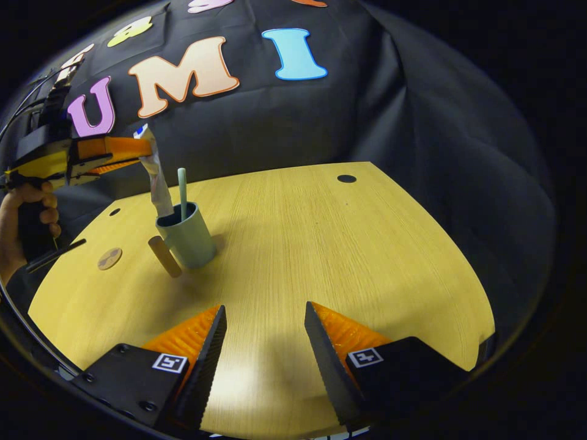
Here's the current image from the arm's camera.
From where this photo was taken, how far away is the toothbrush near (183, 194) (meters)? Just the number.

0.293

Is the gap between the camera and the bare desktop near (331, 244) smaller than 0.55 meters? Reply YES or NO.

YES.

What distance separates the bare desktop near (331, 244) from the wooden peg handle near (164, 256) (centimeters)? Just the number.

26.4

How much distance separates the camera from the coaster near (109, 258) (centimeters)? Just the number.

31.0

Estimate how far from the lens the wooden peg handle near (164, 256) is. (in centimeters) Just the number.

23.0

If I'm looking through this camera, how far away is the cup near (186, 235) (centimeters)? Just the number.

26.2

